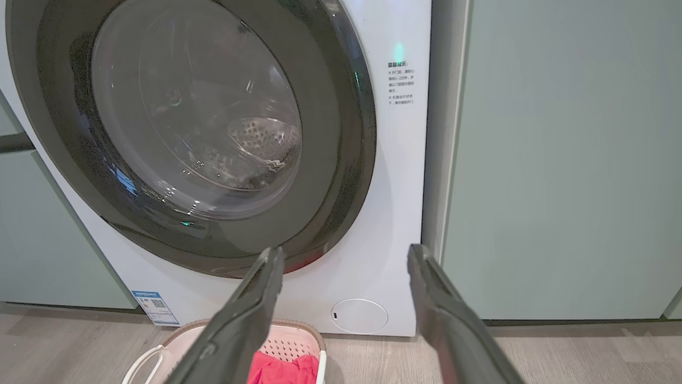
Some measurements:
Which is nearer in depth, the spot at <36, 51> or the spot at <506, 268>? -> the spot at <36, 51>
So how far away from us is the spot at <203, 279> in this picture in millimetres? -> about 583 mm
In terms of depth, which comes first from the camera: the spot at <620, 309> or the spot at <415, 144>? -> the spot at <415, 144>
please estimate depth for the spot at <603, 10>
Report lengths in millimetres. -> about 306 mm
